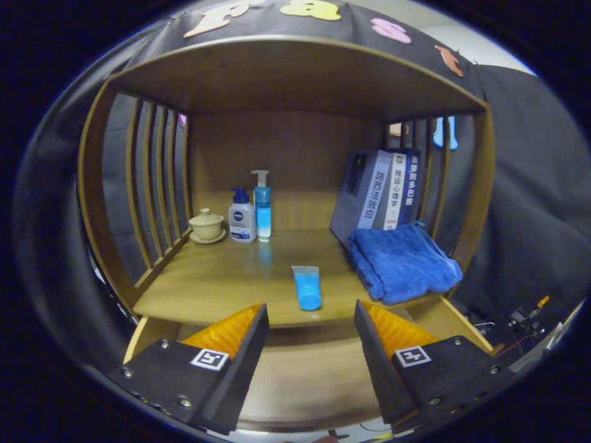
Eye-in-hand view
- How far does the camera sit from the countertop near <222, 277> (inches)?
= 12.5
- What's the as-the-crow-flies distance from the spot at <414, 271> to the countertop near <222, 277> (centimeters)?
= 30.5
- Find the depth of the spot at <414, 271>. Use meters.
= 0.247
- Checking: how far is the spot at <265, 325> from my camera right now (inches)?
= 4.8
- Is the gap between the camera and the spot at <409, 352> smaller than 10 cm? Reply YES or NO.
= YES.
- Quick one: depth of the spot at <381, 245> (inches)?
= 12.4
